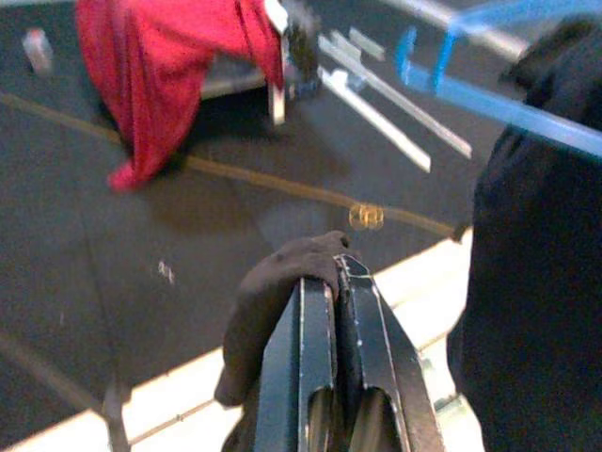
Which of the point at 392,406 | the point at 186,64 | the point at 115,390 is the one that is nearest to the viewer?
the point at 392,406

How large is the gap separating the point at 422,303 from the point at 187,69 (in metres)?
0.89

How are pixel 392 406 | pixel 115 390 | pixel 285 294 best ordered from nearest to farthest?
1. pixel 392 406
2. pixel 285 294
3. pixel 115 390

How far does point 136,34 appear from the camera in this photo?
99.0 centimetres

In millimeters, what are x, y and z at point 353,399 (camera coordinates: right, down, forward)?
(8, 29, 65)

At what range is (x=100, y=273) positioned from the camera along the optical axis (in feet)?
3.25

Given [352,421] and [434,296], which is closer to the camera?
[352,421]

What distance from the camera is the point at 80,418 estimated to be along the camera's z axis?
80.2cm

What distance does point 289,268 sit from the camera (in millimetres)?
91

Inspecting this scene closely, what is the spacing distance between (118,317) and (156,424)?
0.27 m

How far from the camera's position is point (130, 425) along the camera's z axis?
796 mm

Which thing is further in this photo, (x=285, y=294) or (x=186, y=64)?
(x=186, y=64)

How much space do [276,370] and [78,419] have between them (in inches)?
37.45

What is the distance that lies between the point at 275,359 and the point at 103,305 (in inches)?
39.68

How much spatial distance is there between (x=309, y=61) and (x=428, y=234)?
61.8cm

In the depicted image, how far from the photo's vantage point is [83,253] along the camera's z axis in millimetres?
1022

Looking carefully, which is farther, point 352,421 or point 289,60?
point 289,60

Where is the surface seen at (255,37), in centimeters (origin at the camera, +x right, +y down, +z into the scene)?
(-13.5, -53.5, 107.6)

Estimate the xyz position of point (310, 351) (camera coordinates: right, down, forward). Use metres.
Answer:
(0.001, 0.022, 0.067)

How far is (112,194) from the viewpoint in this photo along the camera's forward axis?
1.17 m

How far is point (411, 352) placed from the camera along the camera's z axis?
7.2cm

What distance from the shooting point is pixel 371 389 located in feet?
0.20

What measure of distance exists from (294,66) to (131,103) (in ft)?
1.58
